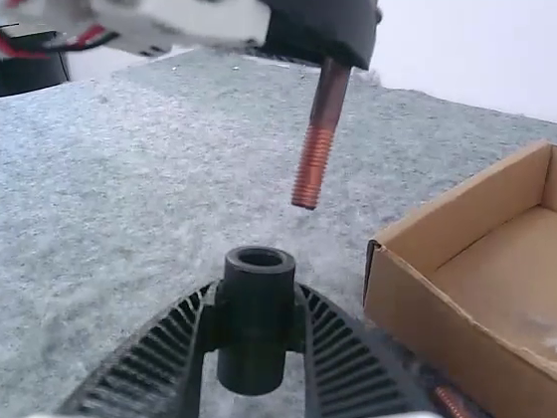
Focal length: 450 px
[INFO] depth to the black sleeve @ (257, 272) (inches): 4.3
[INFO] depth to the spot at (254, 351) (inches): 4.5
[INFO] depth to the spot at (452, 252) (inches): 9.0
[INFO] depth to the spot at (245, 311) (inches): 4.4
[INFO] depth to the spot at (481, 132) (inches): 14.3
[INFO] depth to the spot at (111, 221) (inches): 11.0
